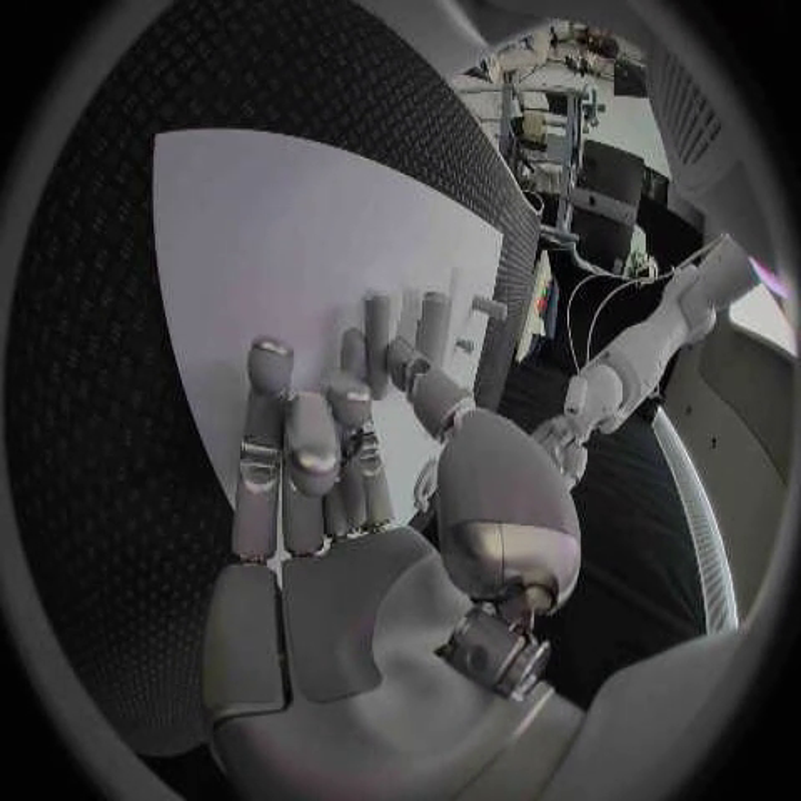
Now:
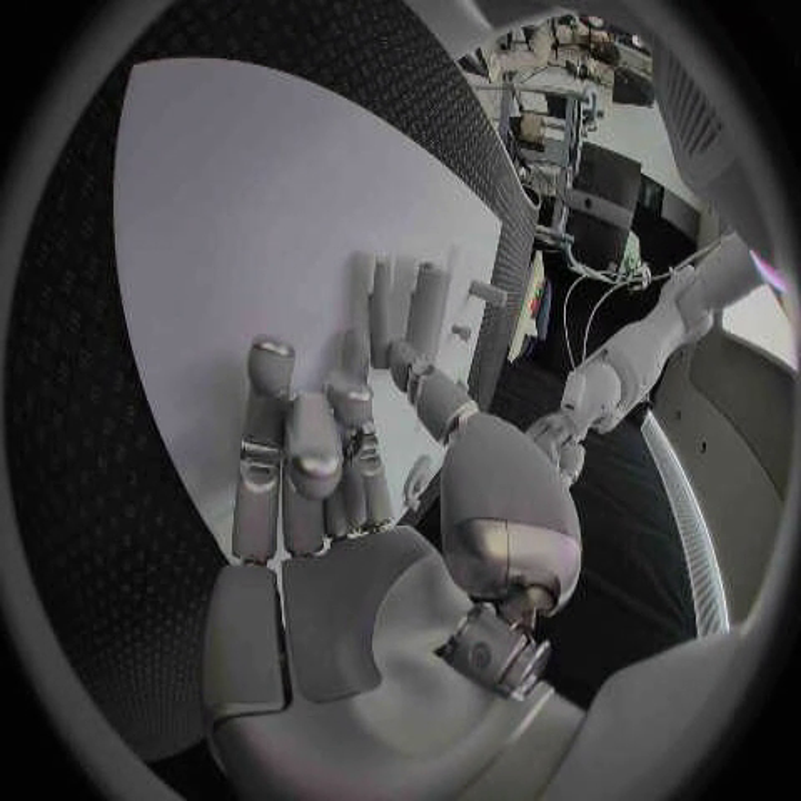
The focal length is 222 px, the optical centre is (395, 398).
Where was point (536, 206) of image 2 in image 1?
[539, 211]
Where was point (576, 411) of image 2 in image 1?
[579, 414]
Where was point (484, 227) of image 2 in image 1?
[485, 244]
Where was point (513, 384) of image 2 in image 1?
[521, 385]
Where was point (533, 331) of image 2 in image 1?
[541, 330]
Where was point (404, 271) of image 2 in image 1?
[410, 301]
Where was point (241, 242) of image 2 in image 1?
[269, 295]
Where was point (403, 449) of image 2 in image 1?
[411, 456]
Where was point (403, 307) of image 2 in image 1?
[408, 332]
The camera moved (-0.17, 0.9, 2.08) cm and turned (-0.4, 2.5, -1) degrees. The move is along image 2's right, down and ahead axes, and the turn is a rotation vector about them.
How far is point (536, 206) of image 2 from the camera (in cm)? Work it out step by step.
Same point in image 1: (539, 211)
Lens distortion: too large to triangulate
Depth ≈ 39.3 cm
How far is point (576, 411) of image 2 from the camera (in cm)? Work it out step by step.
Same point in image 1: (579, 414)
Lens distortion: too large to triangulate
Depth ≈ 30.6 cm
